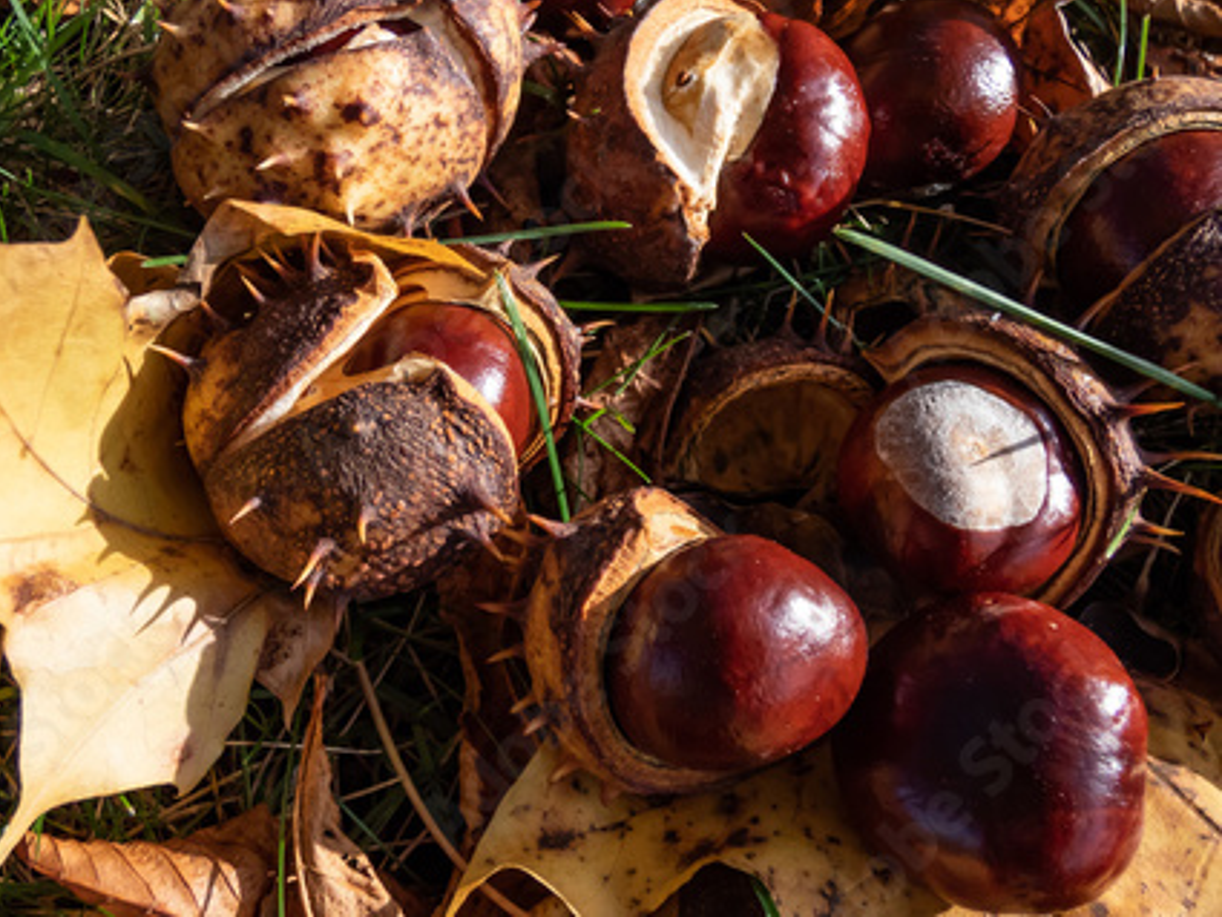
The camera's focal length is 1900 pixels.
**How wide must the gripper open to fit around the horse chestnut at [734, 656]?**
Approx. 3.2cm

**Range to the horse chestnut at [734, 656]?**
Approx. 22.9cm

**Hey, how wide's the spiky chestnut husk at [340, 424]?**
Approx. 4.9cm

